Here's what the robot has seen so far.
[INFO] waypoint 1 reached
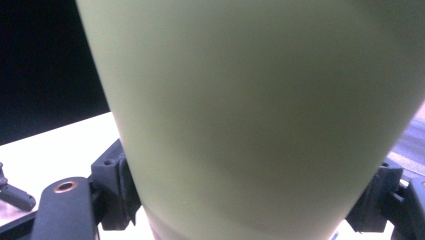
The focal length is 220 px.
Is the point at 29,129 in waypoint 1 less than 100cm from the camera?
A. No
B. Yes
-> B.
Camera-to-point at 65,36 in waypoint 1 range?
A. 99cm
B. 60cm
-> B.
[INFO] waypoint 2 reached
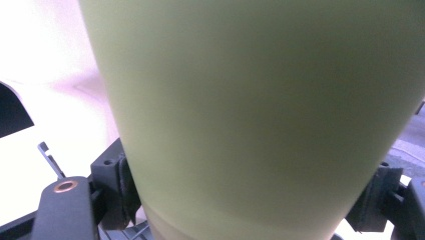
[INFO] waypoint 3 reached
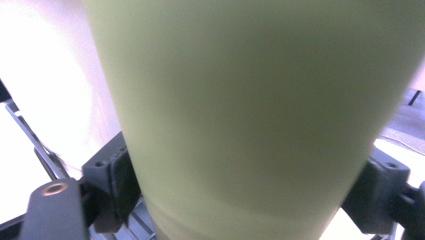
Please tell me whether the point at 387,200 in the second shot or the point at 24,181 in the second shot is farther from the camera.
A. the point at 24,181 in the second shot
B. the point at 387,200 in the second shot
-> A.
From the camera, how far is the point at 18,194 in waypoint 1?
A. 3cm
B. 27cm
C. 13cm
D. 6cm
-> B.
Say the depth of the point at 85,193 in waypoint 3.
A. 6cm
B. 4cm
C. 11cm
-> A.
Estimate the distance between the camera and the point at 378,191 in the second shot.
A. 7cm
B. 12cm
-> A.
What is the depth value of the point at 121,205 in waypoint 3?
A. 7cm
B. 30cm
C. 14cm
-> A.
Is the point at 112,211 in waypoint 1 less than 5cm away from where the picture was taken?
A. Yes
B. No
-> B.
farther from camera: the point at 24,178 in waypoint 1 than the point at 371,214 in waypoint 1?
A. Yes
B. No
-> A.
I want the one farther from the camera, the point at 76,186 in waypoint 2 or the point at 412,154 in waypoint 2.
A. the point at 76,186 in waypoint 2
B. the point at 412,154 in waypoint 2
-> B.
